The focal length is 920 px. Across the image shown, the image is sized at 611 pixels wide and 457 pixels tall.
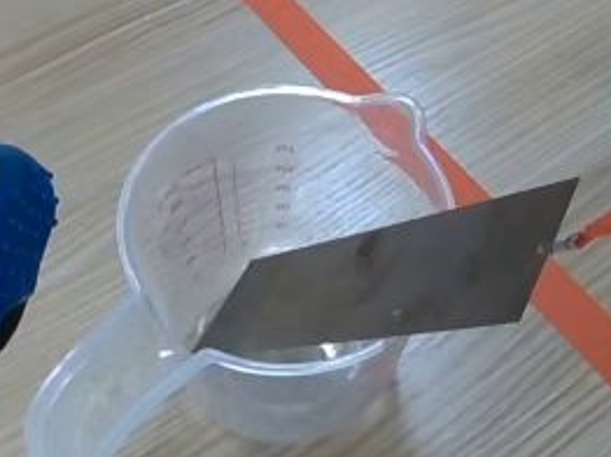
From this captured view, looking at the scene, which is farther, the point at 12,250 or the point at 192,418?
the point at 192,418

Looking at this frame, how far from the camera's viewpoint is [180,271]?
30.8 centimetres

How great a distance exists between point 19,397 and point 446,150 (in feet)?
0.61

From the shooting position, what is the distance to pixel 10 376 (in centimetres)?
32.2

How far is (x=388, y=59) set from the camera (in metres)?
0.40

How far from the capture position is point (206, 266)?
0.32 meters

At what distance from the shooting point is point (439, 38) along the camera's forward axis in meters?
0.41

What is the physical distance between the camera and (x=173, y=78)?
39.8cm

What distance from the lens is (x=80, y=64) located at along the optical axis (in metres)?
0.40

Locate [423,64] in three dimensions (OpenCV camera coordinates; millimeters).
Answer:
(53, -74, 403)

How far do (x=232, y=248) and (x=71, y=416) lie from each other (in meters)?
0.10

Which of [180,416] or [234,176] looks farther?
[180,416]

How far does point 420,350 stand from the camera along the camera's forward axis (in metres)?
0.33

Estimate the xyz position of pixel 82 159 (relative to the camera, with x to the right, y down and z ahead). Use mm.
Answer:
(-90, -28, 374)

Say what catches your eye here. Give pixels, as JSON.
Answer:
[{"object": "orange-handled metal strip", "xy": [395, 269]}]

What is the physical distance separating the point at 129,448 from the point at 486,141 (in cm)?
18.5

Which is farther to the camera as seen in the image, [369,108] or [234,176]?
[234,176]

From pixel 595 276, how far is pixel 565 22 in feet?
0.45
